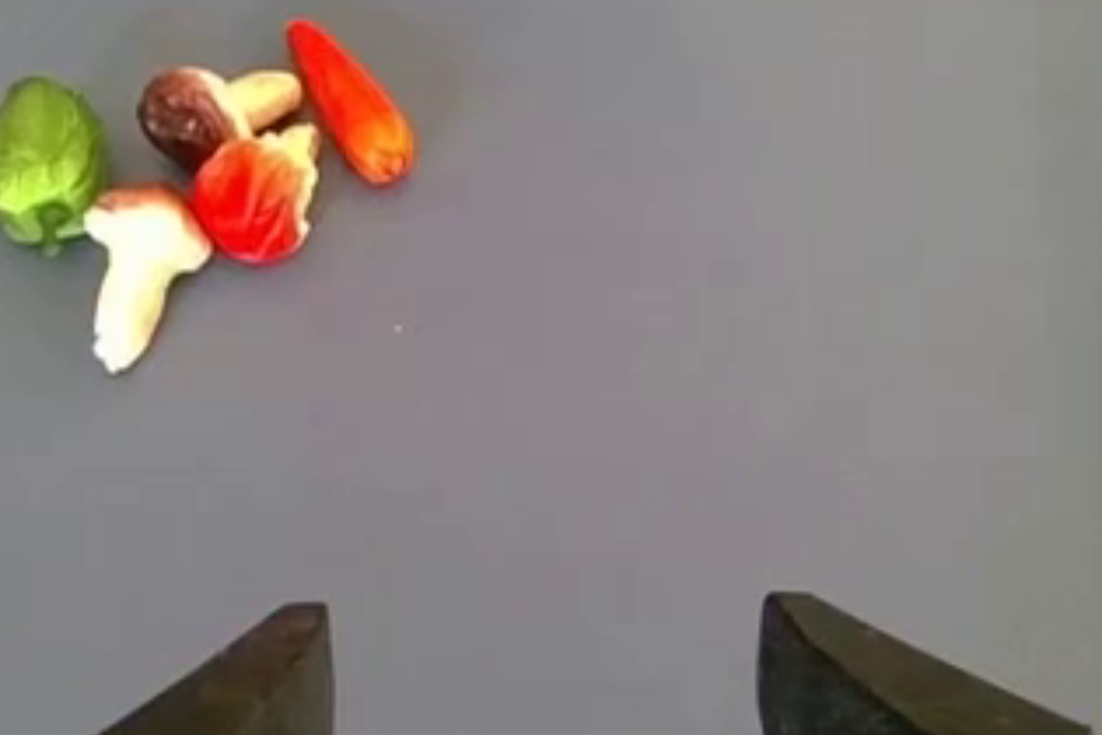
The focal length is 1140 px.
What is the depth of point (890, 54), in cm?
25.9
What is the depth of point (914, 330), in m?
0.228
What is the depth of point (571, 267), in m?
0.244
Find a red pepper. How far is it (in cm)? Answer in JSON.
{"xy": [369, 131], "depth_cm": 24.9}
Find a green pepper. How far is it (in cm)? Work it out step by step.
Location: (43, 155)
Endpoints: (9, 236), (75, 94)
Apparent span = √((75 - 9)² + (236 - 94)²) = 157 px
Actual span ≈ 3.6 cm
Depth = focal length · actual span / apparent span = 1140 · 3.6 / 157 = 26.1 cm
